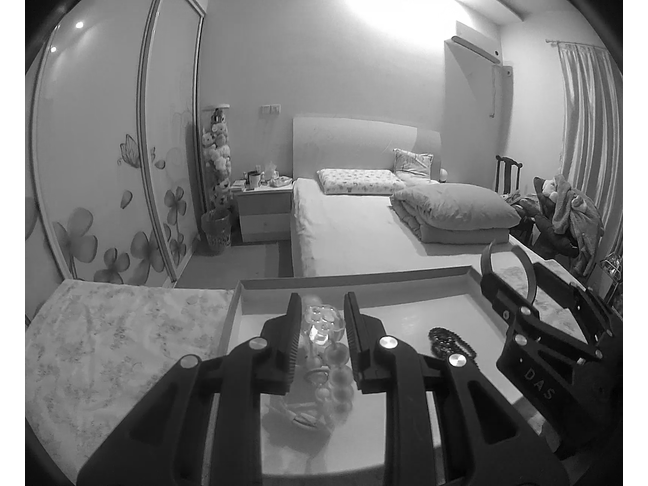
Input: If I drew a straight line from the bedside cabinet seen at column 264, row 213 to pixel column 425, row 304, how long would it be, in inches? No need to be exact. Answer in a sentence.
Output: The direct distance between the bedside cabinet seen at column 264, row 213 and pixel column 425, row 304 works out to 65 inches.
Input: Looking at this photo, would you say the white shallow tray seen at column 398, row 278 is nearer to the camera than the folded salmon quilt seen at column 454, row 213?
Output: Yes.
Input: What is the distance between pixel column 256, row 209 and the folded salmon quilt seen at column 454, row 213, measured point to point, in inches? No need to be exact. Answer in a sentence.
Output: Between pixel column 256, row 209 and the folded salmon quilt seen at column 454, row 213, the distance is 55 inches.
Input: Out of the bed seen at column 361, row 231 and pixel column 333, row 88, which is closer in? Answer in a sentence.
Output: For the bed seen at column 361, row 231 versus pixel column 333, row 88, closer to the camera is the bed seen at column 361, row 231.
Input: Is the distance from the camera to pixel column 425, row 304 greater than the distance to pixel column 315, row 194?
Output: No.
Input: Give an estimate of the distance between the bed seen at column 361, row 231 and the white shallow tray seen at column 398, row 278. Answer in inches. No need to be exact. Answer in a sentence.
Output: The 3D distance between the bed seen at column 361, row 231 and the white shallow tray seen at column 398, row 278 comes to 35 inches.
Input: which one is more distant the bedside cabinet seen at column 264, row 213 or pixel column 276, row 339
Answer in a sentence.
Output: Checking the bedside cabinet seen at column 264, row 213 against pixel column 276, row 339, the farther from the camera turns out to be the bedside cabinet seen at column 264, row 213.
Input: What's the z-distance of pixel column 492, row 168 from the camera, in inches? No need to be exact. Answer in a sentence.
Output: Seen from the camera, pixel column 492, row 168 lies at a depth of 87 inches.
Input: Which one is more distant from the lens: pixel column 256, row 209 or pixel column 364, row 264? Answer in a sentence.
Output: Of the two, pixel column 256, row 209 and pixel column 364, row 264, the farther is pixel column 256, row 209.
